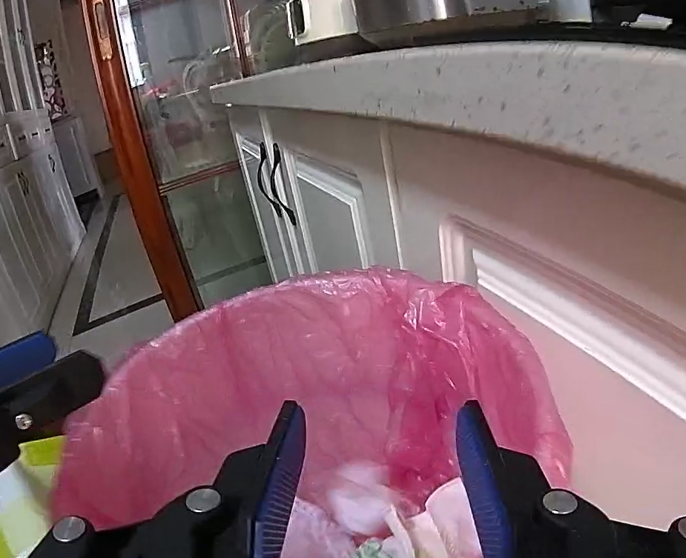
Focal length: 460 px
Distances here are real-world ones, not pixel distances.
| the spot at pixel (x=343, y=102) / the spot at pixel (x=108, y=242) distance | 306.7 cm |
| the spot at pixel (x=343, y=102) observed depth | 31.1 cm |
| depth at the spot at pixel (x=437, y=104) | 20.7 cm |
| viewer distance to the spot at pixel (x=108, y=242) | 289.9 cm |
